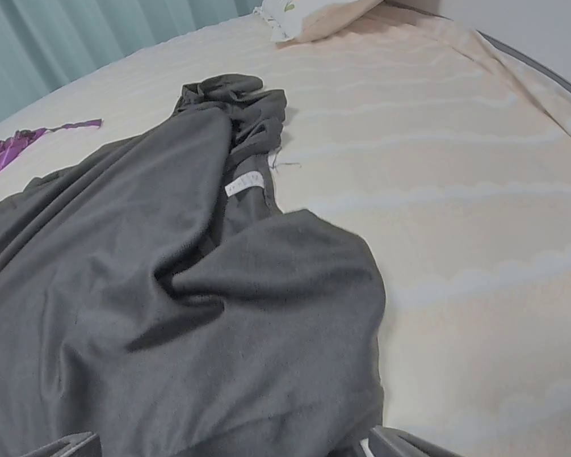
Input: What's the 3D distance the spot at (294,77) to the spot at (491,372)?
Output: Approximately 42.3 cm.
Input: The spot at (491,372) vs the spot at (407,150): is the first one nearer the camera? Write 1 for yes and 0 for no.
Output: 1
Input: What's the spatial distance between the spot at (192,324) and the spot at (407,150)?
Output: Approximately 23.0 cm.
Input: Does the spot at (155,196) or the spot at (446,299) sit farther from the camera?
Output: The spot at (155,196).
